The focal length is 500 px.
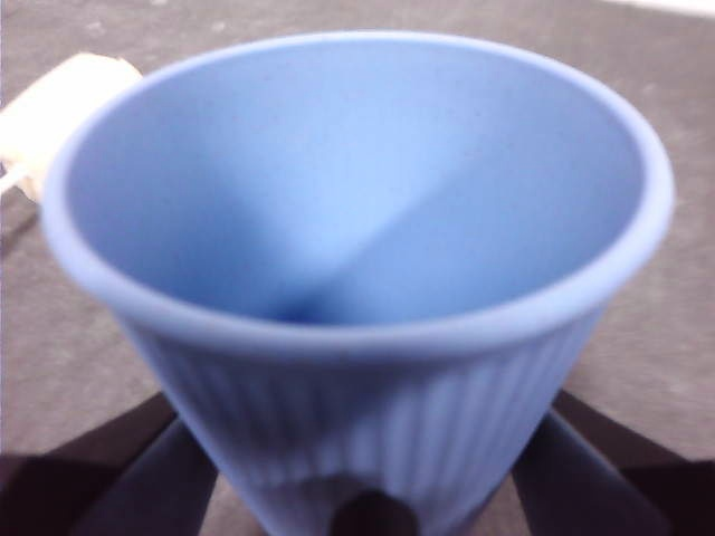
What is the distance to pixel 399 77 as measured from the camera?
10.2cm

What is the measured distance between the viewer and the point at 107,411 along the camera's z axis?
0.621 ft

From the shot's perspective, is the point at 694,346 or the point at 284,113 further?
the point at 694,346

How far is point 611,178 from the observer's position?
7.5 cm

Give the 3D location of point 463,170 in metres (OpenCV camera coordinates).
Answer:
(0.020, -0.020, 0.105)

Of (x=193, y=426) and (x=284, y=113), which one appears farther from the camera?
(x=284, y=113)

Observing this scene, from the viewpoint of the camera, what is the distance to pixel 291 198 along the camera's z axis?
0.113 m

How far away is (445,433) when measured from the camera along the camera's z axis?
0.062m

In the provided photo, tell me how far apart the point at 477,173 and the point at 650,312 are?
17.4 centimetres

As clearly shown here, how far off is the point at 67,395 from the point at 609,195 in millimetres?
200

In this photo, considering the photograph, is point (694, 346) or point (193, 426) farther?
point (694, 346)

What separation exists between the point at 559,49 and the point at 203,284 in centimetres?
43.4

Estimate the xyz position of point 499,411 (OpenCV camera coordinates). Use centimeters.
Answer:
(1.6, 1.8, 6.2)

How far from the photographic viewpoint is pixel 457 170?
0.349ft

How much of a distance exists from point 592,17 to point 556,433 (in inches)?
20.78

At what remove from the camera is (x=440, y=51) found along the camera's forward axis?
0.318 feet

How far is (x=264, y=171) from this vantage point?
10.7cm

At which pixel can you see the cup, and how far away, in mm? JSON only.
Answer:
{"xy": [358, 279], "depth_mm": 126}
